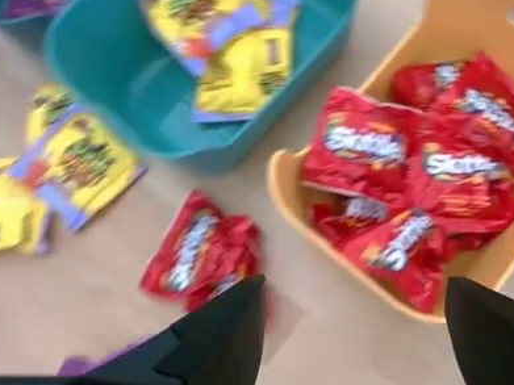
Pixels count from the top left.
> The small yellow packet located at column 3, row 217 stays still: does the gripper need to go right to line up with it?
Nope
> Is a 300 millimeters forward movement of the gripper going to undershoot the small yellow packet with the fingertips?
Nope
